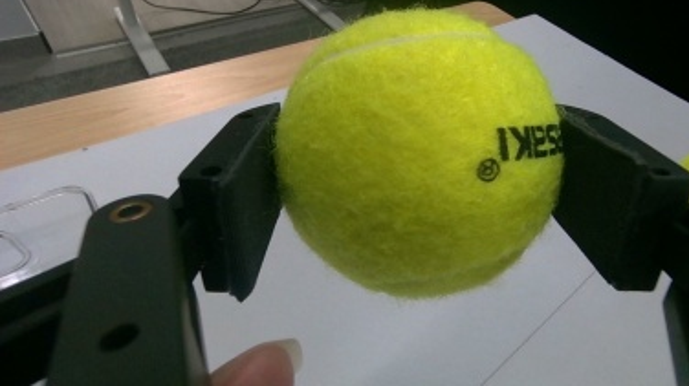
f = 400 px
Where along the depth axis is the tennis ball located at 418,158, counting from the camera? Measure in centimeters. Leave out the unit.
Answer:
7.9
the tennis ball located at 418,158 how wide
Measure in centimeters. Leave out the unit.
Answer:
6.7
